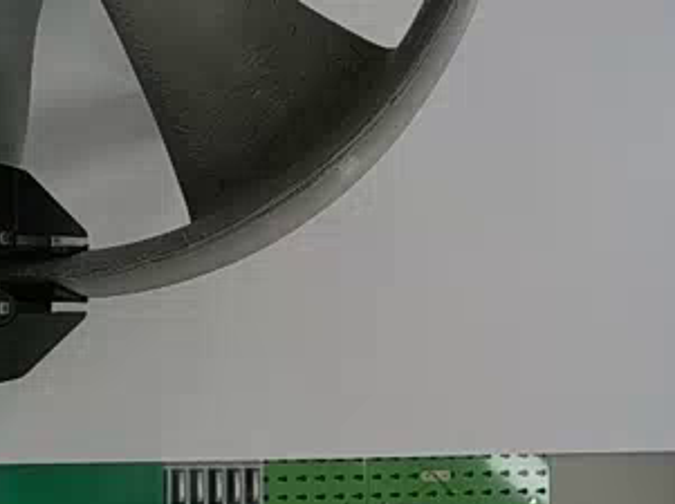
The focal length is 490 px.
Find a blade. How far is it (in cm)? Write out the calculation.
Position in the image: (256, 72)
Edge pixels: (153, 111), (346, 32)
Span in the image = √((346 - 153)² + (111 - 32)²) = 209 px
Actual span ≈ 6.8 cm
Distance = focal length · actual span / span in the image = 490 · 6.8 / 209 = 15.9 cm
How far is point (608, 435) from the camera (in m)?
0.41
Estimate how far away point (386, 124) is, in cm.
13.3
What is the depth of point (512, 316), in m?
0.40
